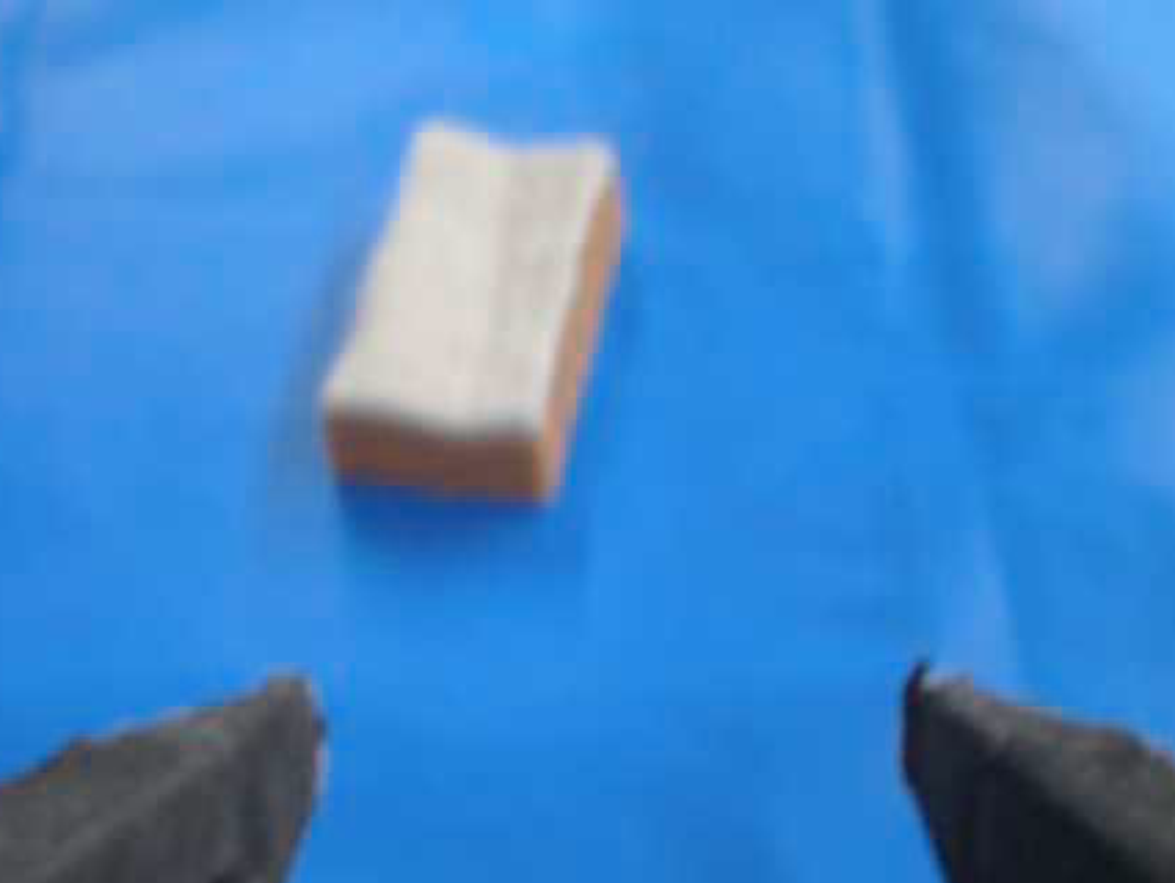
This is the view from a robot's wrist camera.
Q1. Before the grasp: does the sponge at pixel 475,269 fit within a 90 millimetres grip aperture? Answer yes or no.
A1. Yes.

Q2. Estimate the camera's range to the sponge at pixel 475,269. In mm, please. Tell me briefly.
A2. The range from the camera to the sponge at pixel 475,269 is 443 millimetres.

